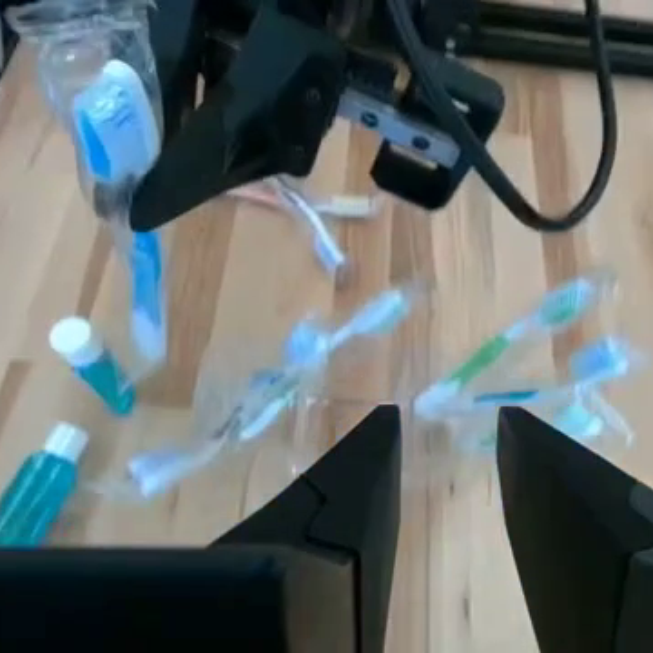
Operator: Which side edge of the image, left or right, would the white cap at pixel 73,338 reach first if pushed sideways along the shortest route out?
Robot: left
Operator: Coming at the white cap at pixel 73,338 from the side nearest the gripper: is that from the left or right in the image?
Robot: right
